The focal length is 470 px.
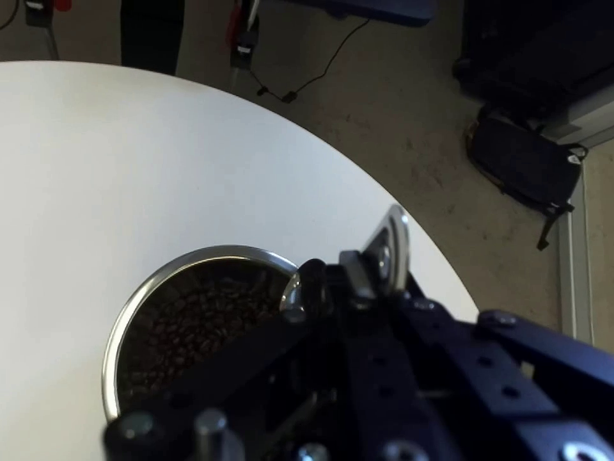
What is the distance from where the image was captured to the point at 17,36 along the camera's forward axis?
1.163 meters

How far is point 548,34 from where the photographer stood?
136.6 cm

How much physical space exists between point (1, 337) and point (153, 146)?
0.221 metres

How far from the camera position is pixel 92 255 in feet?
1.387

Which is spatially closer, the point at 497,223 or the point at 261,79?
the point at 261,79

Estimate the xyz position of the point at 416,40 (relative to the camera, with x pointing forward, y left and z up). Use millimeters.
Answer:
(1643, -372, 655)

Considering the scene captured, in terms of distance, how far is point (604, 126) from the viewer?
5.131ft

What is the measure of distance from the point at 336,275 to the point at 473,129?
158.0 centimetres

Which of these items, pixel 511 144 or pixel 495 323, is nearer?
pixel 495 323

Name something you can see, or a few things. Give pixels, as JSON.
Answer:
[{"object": "silver bowl", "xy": [111, 359]}]

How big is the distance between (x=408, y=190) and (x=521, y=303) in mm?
512

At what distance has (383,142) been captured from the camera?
149.0cm

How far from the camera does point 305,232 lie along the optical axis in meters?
0.501

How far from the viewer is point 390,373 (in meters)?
0.095

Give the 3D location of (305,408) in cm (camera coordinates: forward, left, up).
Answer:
(12.1, 0.1, -4.6)

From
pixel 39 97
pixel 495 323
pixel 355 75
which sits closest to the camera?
pixel 495 323

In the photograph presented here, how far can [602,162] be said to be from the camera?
68.41 inches

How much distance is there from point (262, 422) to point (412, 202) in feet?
4.633
